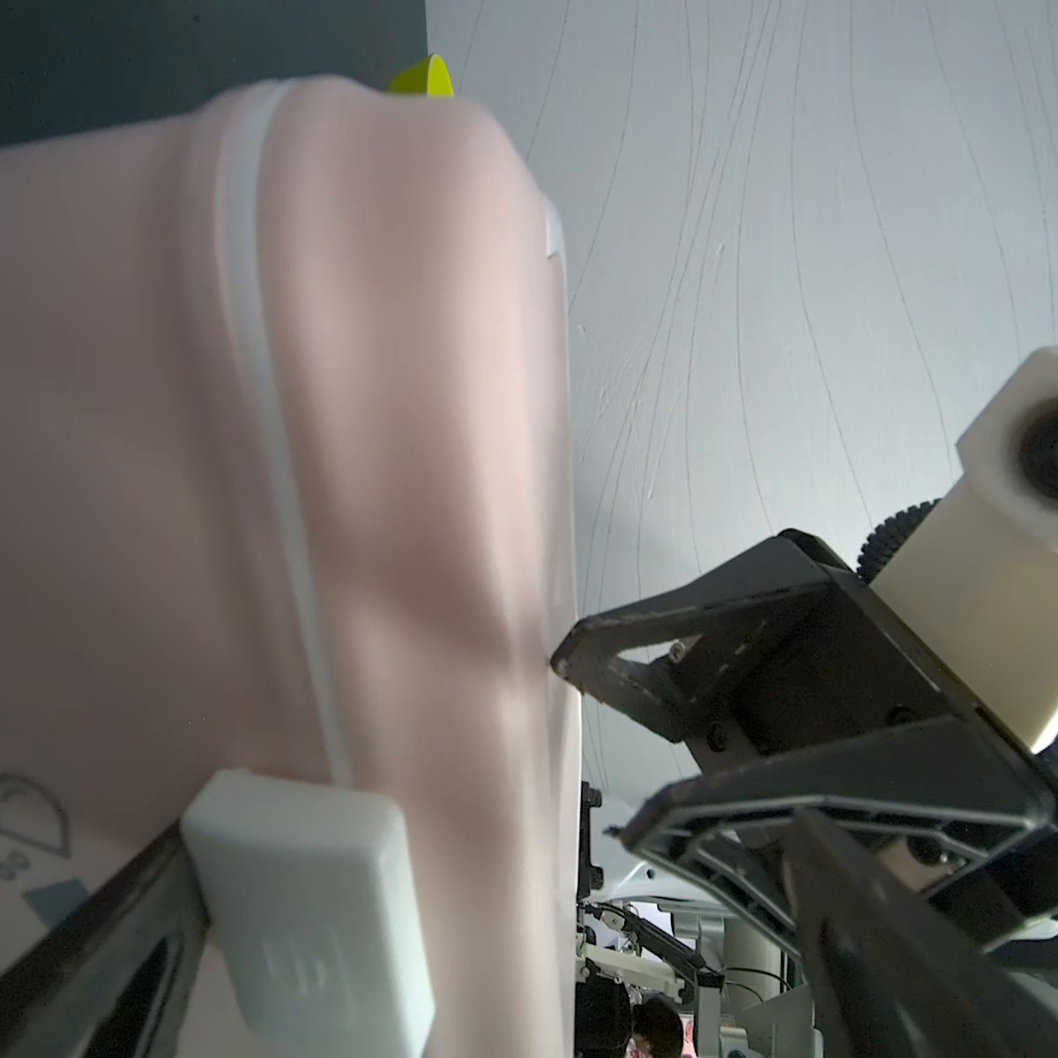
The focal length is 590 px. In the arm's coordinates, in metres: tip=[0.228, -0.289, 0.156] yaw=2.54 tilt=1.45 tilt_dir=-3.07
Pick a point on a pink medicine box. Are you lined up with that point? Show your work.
Pink medicine box: pixel (26, 412)
Spot straight below the gripper: (50, 827)
Error right in the image: about -0.041 m
Error up in the image: about 0.057 m
Image right, in the arm's axes = (cos(yaw), sin(yaw)) = (cos(2.54), sin(2.54)) = (-0.824, 0.566)
Image up, in the arm's axes = (-sin(yaw), cos(yaw)) = (-0.566, -0.824)
Move = error right * image right + error up * image up = -0.041 * (-0.824, 0.566) + 0.057 * (-0.566, -0.824) = (0.002, -0.070) m
Goal = tip + move = (0.228, -0.289) + (0.002, -0.070) = (0.230, -0.359) m
Distance to move = sqrt(0.002^2 + (-0.070)^2) = 0.070 m
Lined up (within 0.02 m)? 0.070 >= 0.02, so no
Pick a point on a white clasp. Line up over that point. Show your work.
White clasp: pixel (319, 878)
Spot straight below the gripper: (50, 827)
Error right in the image: about -0.014 m (measured in the arm's xy plane; from this camera angle, the point appears right of the landing spot)
Error up in the image: about 0.000 m
Image right, in the arm's axes = (cos(yaw), sin(yaw)) = (cos(2.54), sin(2.54)) = (-0.824, 0.566)
Image up, in the arm's axes = (-sin(yaw), cos(yaw)) = (-0.566, -0.824)
Move = error right * image right + error up * image up = -0.014 * (-0.824, 0.566) + 0.000 * (-0.566, -0.824) = (0.012, -0.008) m
Goal = tip + move = (0.228, -0.289) + (0.012, -0.008) = (0.240, -0.297) m
Distance to move = sqrt(0.012^2 + (-0.008)^2) = 0.014 m
Lined up before the move (within 0.02 m)? 0.014 < 0.02, so yes
